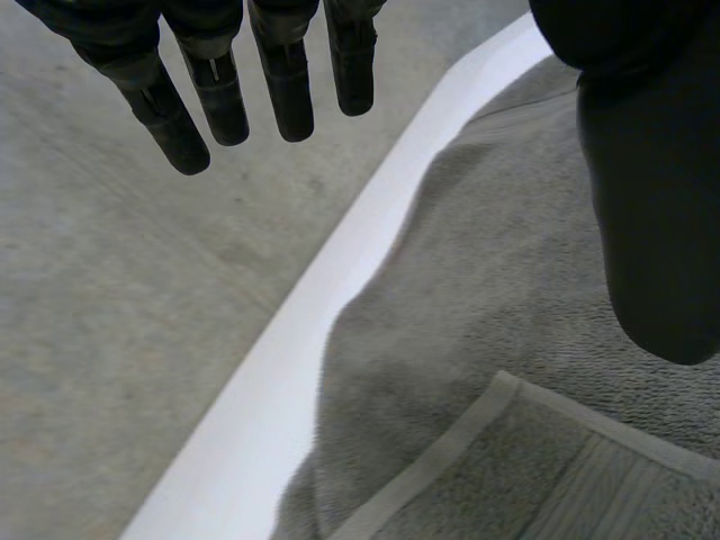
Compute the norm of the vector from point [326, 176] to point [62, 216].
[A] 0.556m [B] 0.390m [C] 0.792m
[B] 0.390m
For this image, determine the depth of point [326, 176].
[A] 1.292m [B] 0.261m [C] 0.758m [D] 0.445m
[C] 0.758m
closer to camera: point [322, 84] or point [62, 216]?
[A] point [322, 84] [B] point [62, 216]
[B] point [62, 216]
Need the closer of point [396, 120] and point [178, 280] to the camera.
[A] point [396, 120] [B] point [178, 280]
[B] point [178, 280]
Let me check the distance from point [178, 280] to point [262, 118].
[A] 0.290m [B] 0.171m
[A] 0.290m
